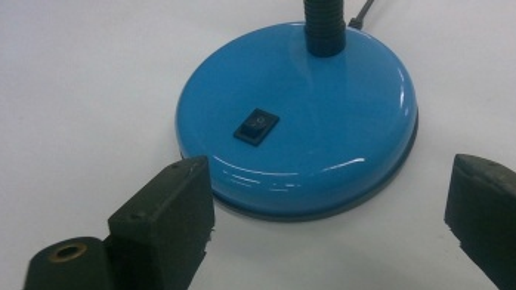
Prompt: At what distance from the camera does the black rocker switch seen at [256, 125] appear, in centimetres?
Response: Looks like 16.7 cm.

